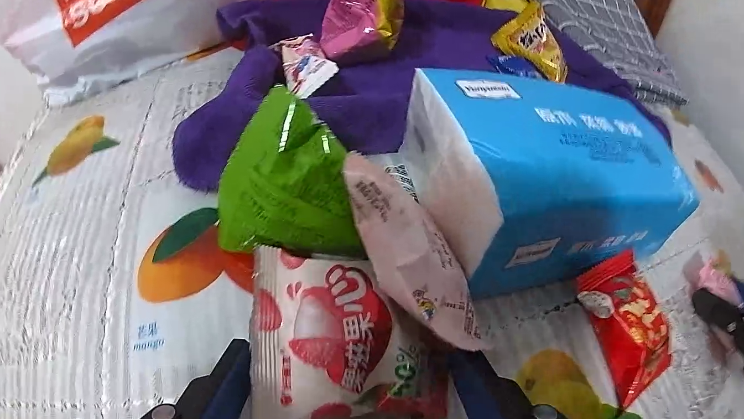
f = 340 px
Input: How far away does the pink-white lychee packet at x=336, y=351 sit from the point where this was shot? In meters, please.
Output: 0.106 meters
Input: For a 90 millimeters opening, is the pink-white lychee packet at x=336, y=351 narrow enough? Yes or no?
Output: Yes
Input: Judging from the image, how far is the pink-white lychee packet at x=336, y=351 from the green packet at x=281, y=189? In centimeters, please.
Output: 5.8 centimeters
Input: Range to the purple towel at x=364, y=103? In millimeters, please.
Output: 150 millimeters
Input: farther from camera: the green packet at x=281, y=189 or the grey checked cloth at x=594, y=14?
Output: The grey checked cloth
